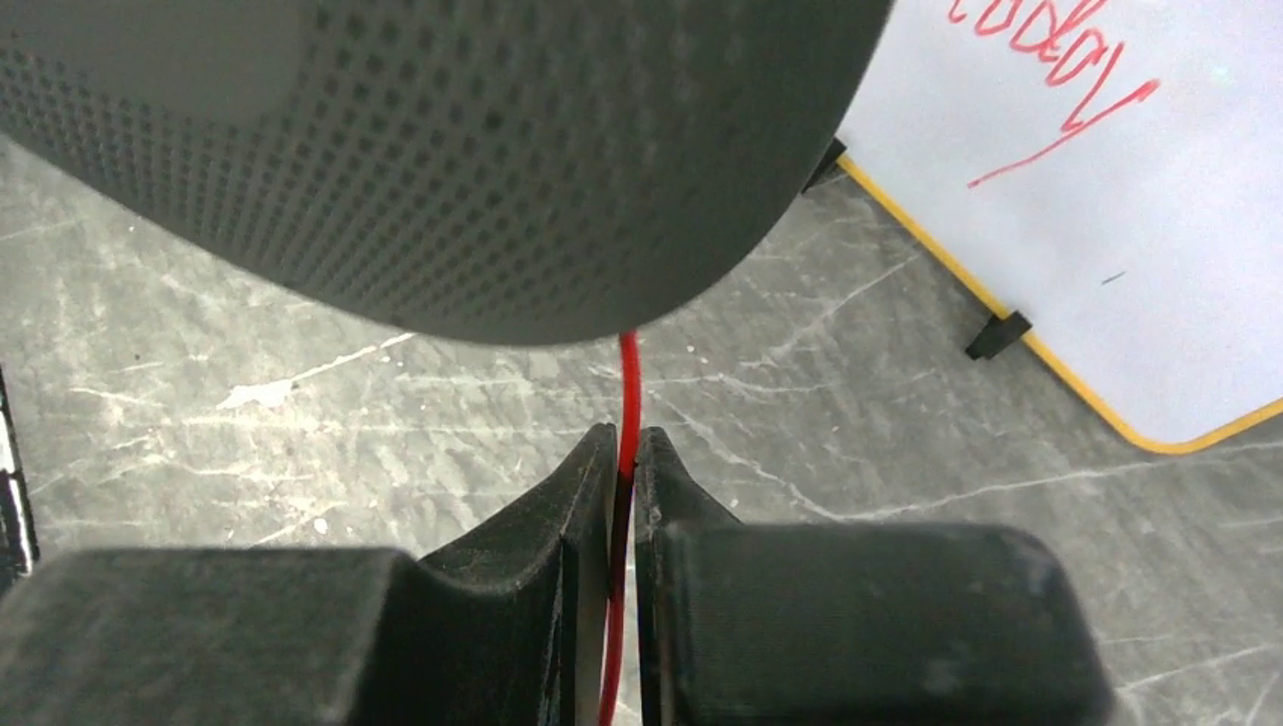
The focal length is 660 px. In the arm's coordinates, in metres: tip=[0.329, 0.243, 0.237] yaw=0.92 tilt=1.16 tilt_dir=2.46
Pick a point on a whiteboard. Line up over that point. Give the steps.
Whiteboard: pixel (1062, 136)
Spot straight below the gripper: (611, 508)
Error right in the picture ~ 0.231 m
Error up in the picture ~ 0.186 m
Picture right, in the arm's axes = (cos(yaw), sin(yaw)) = (cos(0.92), sin(0.92)) = (0.606, 0.796)
Picture up, in the arm's axes = (-sin(yaw), cos(yaw)) = (-0.796, 0.606)
Move = error right * picture right + error up * picture up = 0.231 * (0.606, 0.796) + 0.186 * (-0.796, 0.606) = (-0.008, 0.297) m
Goal = tip + move = (0.329, 0.243) + (-0.008, 0.297) = (0.321, 0.540) m
Distance to move = sqrt((-0.008)**2 + 0.297**2) = 0.297 m
Already lined up (within 0.02 m)? 0.297 >= 0.02, so no
